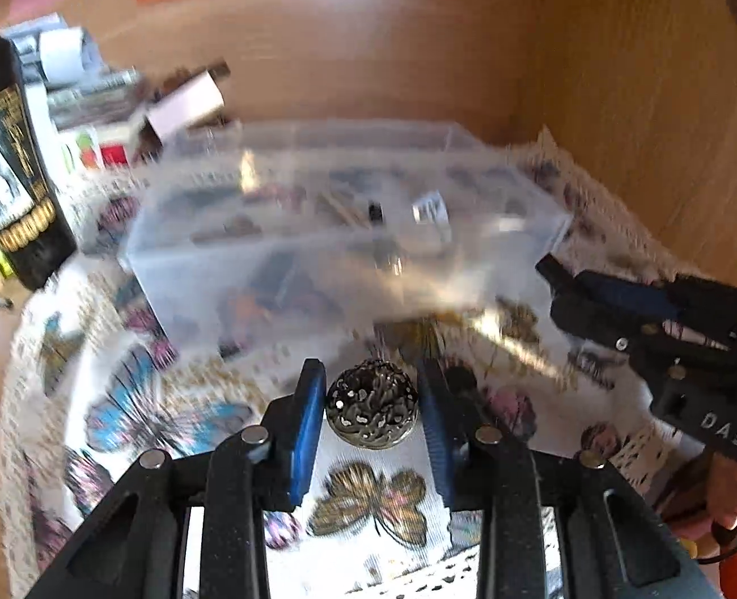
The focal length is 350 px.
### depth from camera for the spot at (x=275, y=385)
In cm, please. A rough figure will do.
about 18 cm

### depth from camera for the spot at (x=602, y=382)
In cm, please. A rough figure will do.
about 20 cm

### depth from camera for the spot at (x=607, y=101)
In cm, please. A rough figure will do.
about 30 cm

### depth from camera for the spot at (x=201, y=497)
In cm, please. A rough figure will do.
about 6 cm

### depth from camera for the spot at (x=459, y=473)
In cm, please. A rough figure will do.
about 7 cm

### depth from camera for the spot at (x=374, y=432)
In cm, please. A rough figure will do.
about 11 cm

